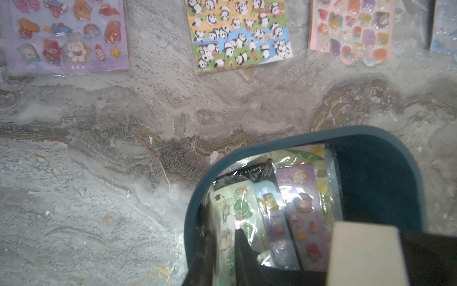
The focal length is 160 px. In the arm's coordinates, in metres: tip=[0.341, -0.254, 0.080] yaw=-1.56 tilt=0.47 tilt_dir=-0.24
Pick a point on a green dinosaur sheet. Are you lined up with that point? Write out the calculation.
Green dinosaur sheet: at (244, 205)
Spot straight below the gripper: (216, 199)
Gap right in the image ~ 0.022 m
Gap up in the image ~ 0.002 m
Image right, in the arm's axes = (cos(yaw), sin(yaw)) = (cos(-1.56), sin(-1.56)) = (0.011, -1.000)
Image up, in the arm's axes = (-sin(yaw), cos(yaw)) = (1.000, 0.011)
Move = gap right * image right + gap up * image up = 0.022 * (0.011, -1.000) + 0.002 * (1.000, 0.011) = (0.002, -0.022) m
Target = tip + move = (0.341, -0.254) + (0.002, -0.022) = (0.343, -0.276) m
Distance to move = sqrt(0.002**2 + (-0.022)**2) = 0.022 m
Lined up (within 0.02 m)? 0.022 >= 0.02, so no
